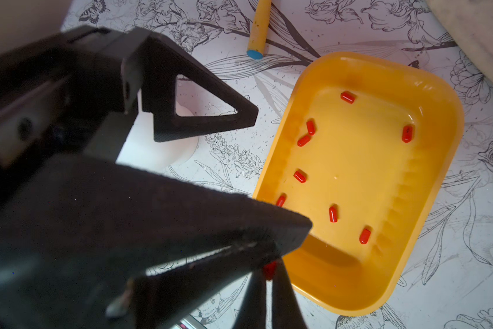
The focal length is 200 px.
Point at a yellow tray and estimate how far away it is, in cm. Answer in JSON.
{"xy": [377, 175], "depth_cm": 25.4}
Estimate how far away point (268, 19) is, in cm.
29.4
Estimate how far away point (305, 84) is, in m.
0.235
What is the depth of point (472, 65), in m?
0.234
